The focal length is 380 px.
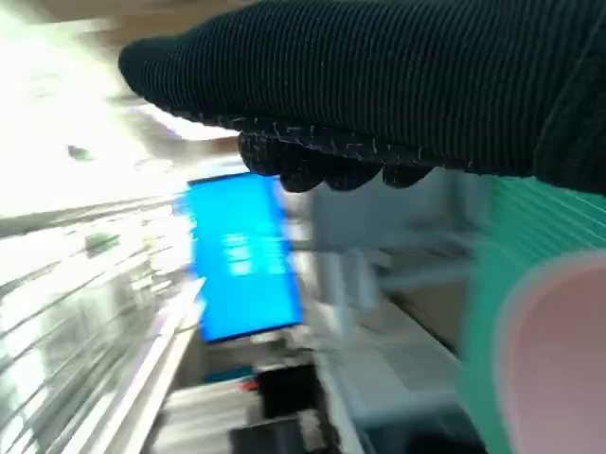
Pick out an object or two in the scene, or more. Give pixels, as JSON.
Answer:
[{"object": "bright blue screen", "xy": [241, 255]}]

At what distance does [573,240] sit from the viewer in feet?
1.080

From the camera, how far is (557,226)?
35.0 centimetres

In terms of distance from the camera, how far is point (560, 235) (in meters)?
0.345
